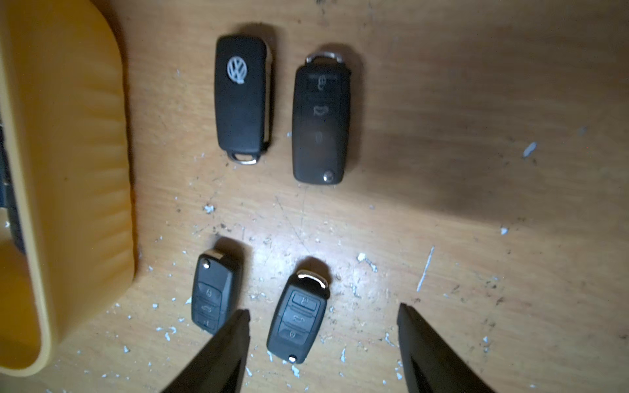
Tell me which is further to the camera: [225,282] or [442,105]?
[225,282]

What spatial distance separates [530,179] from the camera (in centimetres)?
12.4

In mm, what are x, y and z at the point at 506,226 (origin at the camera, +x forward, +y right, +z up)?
(131, 112, -18)

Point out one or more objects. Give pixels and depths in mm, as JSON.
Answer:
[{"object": "neighbour key", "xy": [212, 295], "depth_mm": 160}, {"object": "storage box", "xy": [68, 170], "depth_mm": 128}, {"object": "table", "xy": [477, 102], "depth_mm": 121}]

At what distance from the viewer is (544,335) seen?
0.140 meters

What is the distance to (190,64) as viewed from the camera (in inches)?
5.73

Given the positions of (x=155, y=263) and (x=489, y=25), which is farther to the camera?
(x=155, y=263)

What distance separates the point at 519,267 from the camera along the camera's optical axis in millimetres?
134

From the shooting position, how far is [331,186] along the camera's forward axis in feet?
0.477

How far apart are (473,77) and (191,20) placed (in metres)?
0.172

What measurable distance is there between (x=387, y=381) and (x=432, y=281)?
0.086 meters

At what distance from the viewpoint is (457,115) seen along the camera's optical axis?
124 millimetres

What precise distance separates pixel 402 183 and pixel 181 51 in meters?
0.165

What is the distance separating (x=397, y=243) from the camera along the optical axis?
0.145 m

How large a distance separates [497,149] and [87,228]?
0.839 ft

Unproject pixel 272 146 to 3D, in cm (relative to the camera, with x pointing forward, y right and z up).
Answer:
(14.7, -3.0, 3.0)

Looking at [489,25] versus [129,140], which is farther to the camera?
[129,140]

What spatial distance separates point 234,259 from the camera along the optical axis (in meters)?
0.165
